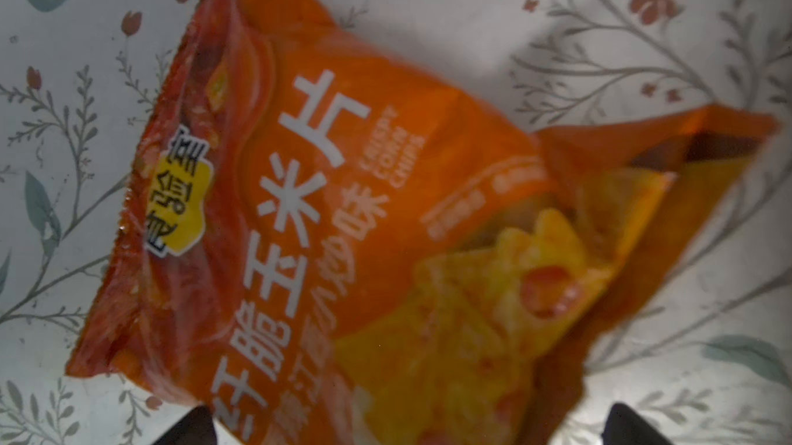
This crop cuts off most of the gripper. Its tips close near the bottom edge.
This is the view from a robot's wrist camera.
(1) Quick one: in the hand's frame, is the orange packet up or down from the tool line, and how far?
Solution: 4.5 cm up.
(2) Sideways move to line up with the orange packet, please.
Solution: 0.7 cm to the left.
